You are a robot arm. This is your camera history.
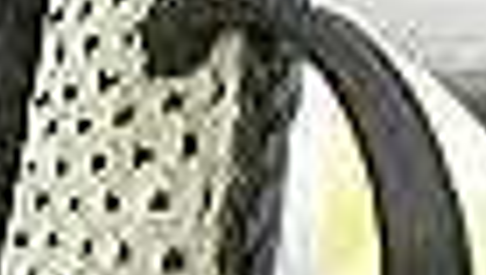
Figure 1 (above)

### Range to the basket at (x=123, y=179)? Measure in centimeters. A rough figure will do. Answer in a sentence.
Relative to the camera, the basket at (x=123, y=179) sits at a depth of 20 cm.

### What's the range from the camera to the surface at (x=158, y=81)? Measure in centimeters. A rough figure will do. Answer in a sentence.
The surface at (x=158, y=81) is at a depth of 19 cm.

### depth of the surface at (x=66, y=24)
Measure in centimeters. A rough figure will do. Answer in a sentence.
Along the camera's viewing axis, the surface at (x=66, y=24) is 25 cm out.

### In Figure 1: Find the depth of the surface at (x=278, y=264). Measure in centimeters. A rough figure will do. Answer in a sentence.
In camera coordinates, the surface at (x=278, y=264) has a depth of 14 cm.

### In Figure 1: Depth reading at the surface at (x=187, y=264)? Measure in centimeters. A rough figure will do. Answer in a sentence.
From where the picture was taken, the surface at (x=187, y=264) is about 16 cm away.

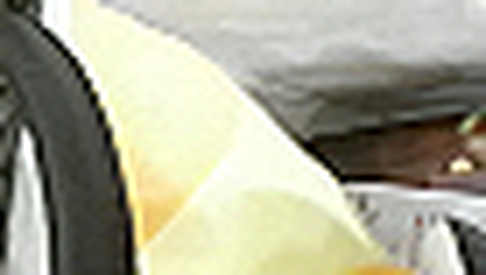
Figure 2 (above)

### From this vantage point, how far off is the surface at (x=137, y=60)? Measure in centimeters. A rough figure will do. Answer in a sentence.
Along the camera's viewing axis, the surface at (x=137, y=60) is 23 cm out.

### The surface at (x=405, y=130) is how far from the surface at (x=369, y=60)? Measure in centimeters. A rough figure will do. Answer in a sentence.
distance from the surface at (x=369, y=60) to the surface at (x=405, y=130) is roughly 5 cm

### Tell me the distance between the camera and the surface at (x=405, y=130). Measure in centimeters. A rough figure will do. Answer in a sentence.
The distance from the camera to the surface at (x=405, y=130) comes out to 39 cm.

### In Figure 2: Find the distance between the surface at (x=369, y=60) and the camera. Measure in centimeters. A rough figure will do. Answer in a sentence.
The surface at (x=369, y=60) lies at roughly 36 cm from the camera.

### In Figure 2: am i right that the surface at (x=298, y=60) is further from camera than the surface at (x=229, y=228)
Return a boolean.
true

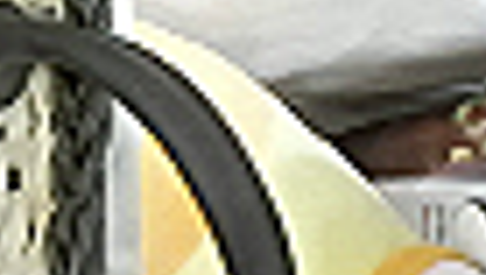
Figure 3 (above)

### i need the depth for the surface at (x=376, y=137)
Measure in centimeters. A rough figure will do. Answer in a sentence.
Seen from the camera, the surface at (x=376, y=137) lies at a depth of 38 cm.

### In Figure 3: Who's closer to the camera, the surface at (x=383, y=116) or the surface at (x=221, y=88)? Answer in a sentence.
Comparing how far the surface at (x=383, y=116) and the surface at (x=221, y=88) are from the camera, the nearer is the surface at (x=221, y=88).

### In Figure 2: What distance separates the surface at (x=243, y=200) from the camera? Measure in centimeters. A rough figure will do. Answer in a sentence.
The distance from the camera to the surface at (x=243, y=200) comes out to 22 cm.

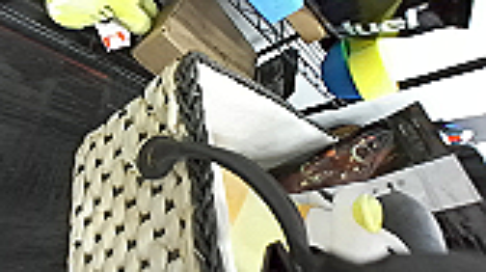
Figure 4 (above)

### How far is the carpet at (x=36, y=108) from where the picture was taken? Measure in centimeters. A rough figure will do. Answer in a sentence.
As far as I can tell, the carpet at (x=36, y=108) is 69 cm from the camera.

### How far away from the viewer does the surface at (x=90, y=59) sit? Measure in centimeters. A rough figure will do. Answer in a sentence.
As far as I can tell, the surface at (x=90, y=59) is 83 cm from the camera.

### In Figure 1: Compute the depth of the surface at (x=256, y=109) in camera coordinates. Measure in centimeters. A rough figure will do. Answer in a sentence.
Measured from the camera, the surface at (x=256, y=109) is 15 cm away.

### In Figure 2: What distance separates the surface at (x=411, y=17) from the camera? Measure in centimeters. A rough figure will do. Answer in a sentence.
The surface at (x=411, y=17) lies at roughly 31 cm from the camera.

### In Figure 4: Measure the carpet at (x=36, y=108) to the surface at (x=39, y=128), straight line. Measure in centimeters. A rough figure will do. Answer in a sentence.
Measured point to point, the carpet at (x=36, y=108) and the surface at (x=39, y=128) are 6 cm apart.

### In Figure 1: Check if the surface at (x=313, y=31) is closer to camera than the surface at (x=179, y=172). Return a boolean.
true

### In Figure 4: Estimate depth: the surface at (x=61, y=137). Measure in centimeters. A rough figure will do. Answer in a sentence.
Seen from the camera, the surface at (x=61, y=137) lies at a depth of 72 cm.

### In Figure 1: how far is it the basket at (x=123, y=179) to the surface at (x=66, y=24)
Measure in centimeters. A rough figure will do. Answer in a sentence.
A string stretched from the basket at (x=123, y=179) to the surface at (x=66, y=24) would measure 9 cm.

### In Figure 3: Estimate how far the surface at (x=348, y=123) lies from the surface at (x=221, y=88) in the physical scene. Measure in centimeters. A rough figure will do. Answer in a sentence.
Taking depth into account, the surface at (x=221, y=88) and the surface at (x=348, y=123) are 16 cm apart.

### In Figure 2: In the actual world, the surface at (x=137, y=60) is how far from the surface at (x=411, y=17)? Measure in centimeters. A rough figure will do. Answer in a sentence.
The distance of the surface at (x=137, y=60) from the surface at (x=411, y=17) is about 14 cm.

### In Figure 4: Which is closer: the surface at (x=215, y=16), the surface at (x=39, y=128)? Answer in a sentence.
Of the surface at (x=215, y=16) and the surface at (x=39, y=128), the one in front from the camera's view is the surface at (x=39, y=128).

